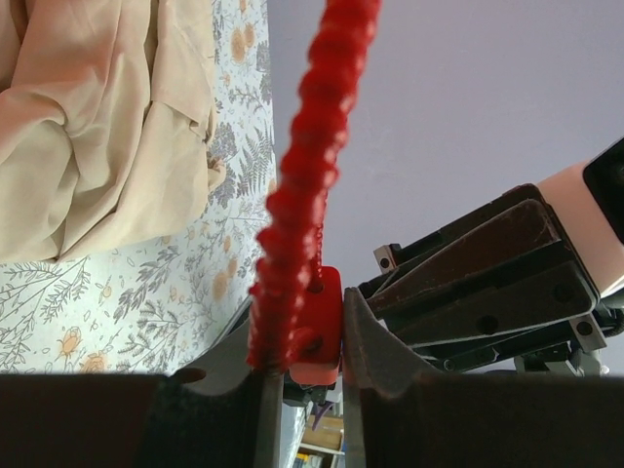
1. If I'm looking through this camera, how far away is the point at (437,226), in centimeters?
75.0 centimeters
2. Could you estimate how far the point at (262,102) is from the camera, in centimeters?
62.6 centimeters
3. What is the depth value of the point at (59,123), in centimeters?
19.6 centimeters
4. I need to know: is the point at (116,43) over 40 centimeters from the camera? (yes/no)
no
